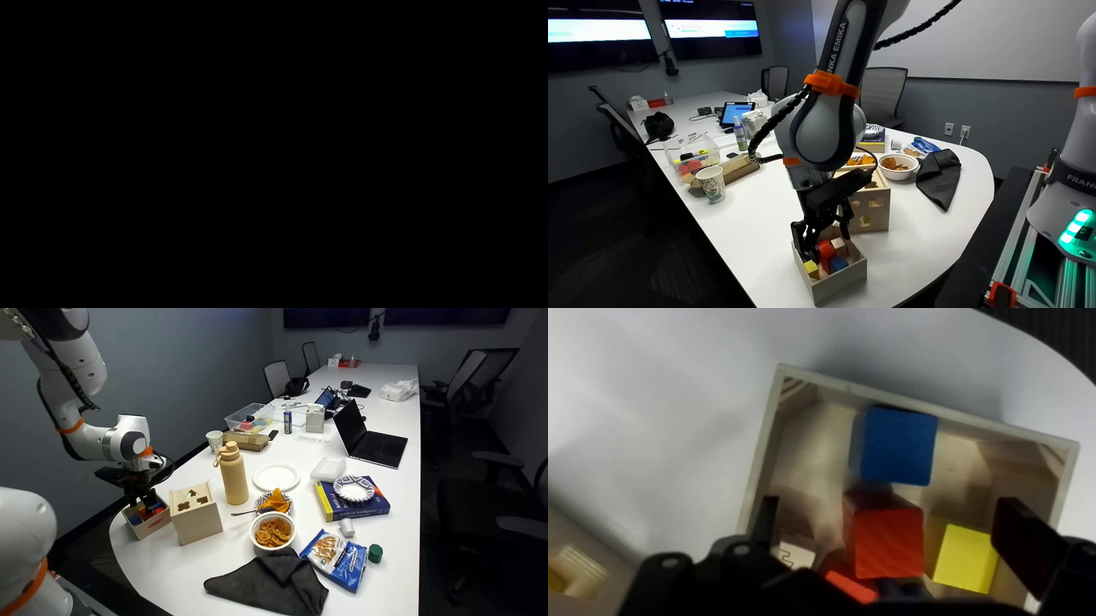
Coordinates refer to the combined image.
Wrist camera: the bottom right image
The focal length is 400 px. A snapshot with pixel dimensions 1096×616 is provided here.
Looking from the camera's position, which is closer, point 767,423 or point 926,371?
point 767,423

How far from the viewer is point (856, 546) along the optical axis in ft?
0.55

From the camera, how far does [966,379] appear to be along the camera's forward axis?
229mm

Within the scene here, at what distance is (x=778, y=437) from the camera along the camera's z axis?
20.6 cm

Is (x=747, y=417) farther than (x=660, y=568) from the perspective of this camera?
Yes

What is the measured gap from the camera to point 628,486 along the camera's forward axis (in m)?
0.23

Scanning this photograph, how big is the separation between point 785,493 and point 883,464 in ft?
0.25

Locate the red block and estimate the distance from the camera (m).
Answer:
[889, 542], 0.170 m

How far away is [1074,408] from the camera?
0.23 metres

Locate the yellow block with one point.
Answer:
[967,558]

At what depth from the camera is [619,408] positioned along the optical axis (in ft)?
0.74

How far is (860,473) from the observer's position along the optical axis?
17.3 cm

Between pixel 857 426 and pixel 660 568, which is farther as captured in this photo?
pixel 857 426

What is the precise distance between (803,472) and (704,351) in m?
0.09

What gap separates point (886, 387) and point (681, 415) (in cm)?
11.8

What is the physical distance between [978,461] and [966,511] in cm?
3.0

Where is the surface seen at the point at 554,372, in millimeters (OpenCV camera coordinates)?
(-152, -51, 221)

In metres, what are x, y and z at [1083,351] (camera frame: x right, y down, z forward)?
(0.634, -0.268, 0.988)

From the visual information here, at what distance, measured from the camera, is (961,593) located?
228 mm
